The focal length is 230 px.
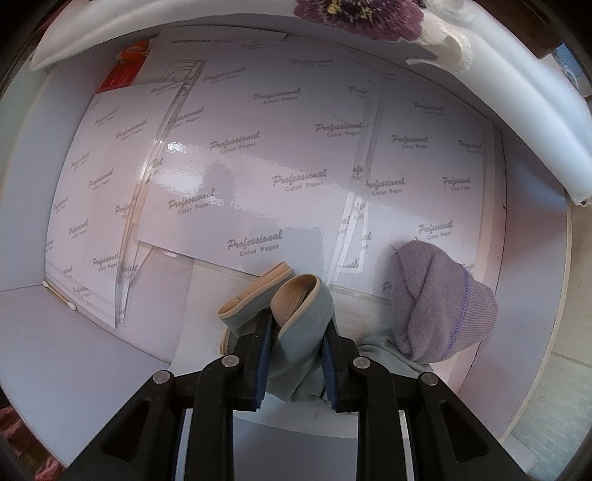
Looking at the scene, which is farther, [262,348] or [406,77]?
[406,77]

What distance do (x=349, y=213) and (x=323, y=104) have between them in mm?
82

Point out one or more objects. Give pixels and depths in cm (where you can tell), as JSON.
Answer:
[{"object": "lilac sock", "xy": [440, 307], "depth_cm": 10.2}, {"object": "white embroidered cloth", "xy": [518, 92]}, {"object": "beige cuff", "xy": [288, 301], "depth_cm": 10.4}]

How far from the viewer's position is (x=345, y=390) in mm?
63

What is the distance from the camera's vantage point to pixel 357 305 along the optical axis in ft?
0.448

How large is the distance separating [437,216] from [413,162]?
0.042 metres

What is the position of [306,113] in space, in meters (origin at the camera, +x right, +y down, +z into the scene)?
(0.010, -0.097, 0.133)

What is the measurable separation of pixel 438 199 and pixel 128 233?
22.4 centimetres

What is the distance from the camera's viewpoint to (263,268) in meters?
0.135

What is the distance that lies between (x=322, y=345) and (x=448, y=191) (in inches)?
5.56

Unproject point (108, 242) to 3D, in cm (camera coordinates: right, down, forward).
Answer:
(-13.9, -1.0, 13.2)

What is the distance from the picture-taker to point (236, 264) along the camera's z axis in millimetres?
135

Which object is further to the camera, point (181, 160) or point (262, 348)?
point (181, 160)

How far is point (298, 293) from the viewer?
106 millimetres

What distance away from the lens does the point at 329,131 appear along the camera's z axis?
0.134 m

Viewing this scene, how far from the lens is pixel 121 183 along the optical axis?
13.1 cm

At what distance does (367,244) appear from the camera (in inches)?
5.34
